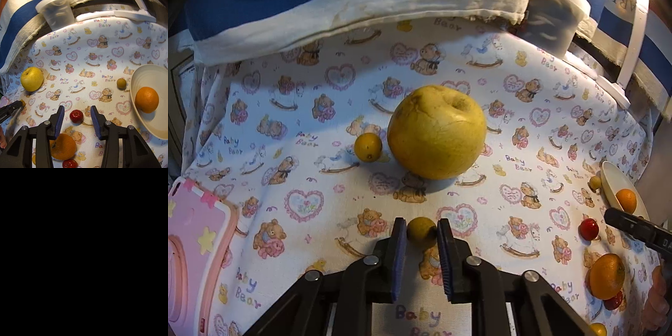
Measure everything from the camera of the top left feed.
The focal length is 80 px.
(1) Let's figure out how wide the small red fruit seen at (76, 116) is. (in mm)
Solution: Around 27 millimetres
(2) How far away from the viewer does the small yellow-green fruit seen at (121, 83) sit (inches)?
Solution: Around 6.1 inches
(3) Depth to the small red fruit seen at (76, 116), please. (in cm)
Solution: Around 14.0 centimetres
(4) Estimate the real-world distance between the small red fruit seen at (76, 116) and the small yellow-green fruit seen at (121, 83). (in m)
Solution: Around 0.118 metres
